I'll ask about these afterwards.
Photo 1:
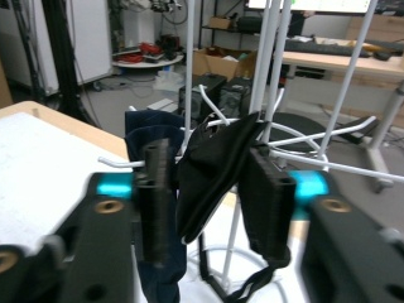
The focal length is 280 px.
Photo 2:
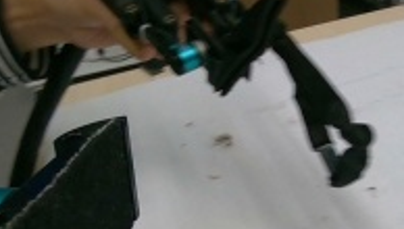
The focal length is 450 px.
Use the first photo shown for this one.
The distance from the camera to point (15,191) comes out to 42.0 cm.
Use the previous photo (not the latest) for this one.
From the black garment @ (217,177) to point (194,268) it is 27.5 cm.
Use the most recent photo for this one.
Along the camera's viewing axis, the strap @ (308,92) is 23.5 cm out.
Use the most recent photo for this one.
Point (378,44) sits 57.1 cm from the camera.
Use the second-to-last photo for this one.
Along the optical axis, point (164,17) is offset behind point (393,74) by 210.6 cm.
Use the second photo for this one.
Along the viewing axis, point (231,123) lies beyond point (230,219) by 12.0 cm.
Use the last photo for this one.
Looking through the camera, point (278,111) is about 47.5 cm away.
